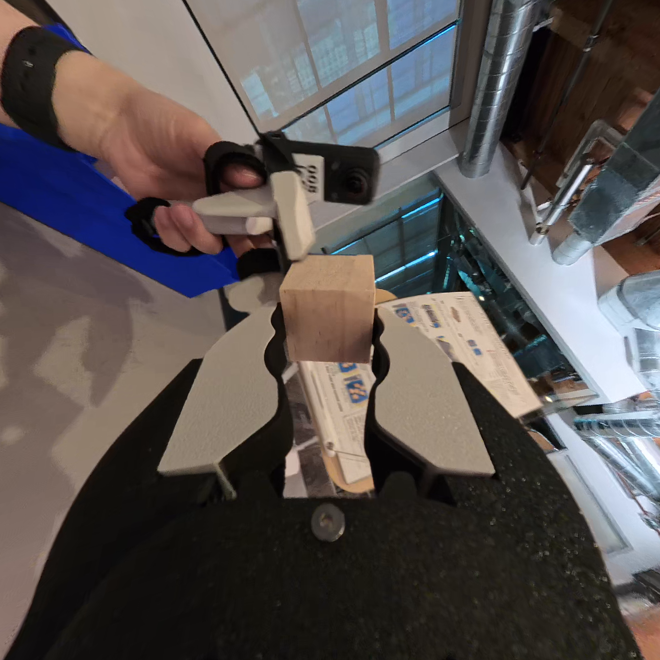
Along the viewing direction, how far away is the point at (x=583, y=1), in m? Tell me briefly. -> I'd estimate 1.961 metres.
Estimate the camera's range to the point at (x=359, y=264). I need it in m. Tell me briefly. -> Close to 0.127 metres.
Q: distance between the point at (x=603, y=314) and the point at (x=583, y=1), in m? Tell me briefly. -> Roughly 2.291 metres.
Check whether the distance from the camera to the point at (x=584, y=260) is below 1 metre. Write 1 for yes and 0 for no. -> 0
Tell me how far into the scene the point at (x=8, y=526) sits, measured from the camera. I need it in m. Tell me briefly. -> It's 0.188 metres away.
